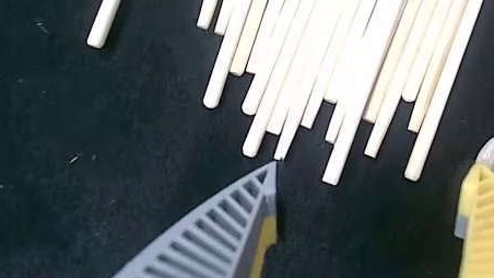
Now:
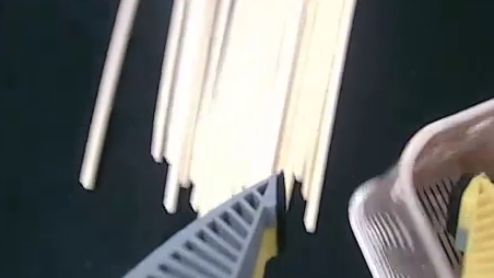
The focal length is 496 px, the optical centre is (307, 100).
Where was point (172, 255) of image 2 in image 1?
on the gripper
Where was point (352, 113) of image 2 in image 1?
out of view
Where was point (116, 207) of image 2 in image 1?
[133, 84]
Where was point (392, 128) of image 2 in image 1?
out of view
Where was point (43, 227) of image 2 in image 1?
[23, 91]
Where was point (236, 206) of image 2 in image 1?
on the gripper
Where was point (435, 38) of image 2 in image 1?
out of view
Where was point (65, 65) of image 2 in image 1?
out of view
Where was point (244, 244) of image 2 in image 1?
on the gripper
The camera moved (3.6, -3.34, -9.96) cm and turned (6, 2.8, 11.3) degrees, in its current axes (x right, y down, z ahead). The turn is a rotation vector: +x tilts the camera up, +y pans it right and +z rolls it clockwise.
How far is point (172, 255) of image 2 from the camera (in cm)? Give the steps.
In image 1: it moves with the camera, so can't triangulate
Depth ≈ 9.7 cm
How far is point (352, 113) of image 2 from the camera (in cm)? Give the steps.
In image 1: out of view, so can't triangulate
Depth ≈ 30.2 cm
